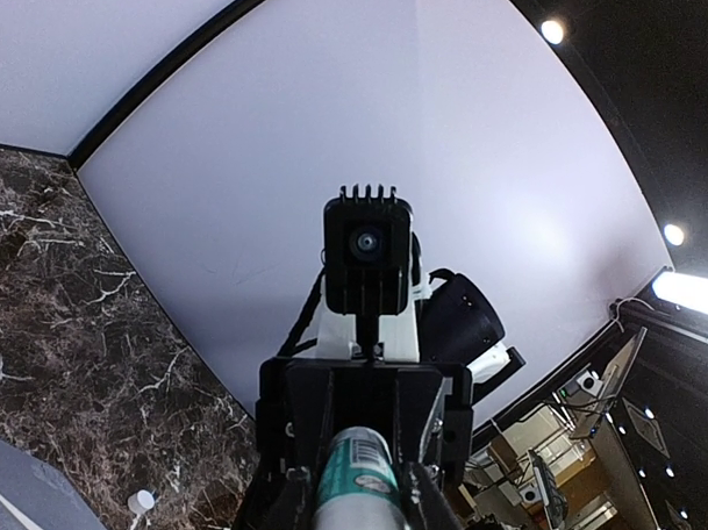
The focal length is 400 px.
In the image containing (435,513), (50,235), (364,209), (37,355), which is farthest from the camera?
(50,235)

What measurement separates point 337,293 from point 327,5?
0.761 m

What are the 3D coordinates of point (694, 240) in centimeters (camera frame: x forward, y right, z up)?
(184.9, 211.7, 16.3)

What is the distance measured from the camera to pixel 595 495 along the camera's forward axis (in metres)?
4.041

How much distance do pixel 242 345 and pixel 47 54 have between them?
64.9 cm

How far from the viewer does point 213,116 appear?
2.384ft

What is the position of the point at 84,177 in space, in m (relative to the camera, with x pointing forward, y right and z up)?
(0.745, -0.608, 0.200)

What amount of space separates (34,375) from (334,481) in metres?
0.442

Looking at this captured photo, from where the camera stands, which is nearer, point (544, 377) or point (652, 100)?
point (544, 377)

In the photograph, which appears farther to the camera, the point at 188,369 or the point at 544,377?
the point at 544,377

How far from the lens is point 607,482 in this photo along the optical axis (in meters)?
4.106

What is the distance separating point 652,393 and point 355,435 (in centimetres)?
491.0

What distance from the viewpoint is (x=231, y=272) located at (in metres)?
0.753

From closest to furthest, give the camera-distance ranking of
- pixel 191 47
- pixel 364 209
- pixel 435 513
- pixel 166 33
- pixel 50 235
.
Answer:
pixel 435 513 < pixel 364 209 < pixel 50 235 < pixel 166 33 < pixel 191 47

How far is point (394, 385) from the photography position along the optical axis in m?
0.158

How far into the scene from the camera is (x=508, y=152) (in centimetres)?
71.5

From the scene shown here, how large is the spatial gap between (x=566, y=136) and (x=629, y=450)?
5.383 metres

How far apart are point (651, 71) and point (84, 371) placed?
2607 mm

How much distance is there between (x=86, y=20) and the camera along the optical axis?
1.476 feet

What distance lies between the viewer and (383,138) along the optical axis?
0.721 m

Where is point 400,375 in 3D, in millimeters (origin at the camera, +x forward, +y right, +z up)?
(159, 19, -45)

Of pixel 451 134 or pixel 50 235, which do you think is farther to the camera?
pixel 451 134

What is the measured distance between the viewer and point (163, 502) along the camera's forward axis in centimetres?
38.5
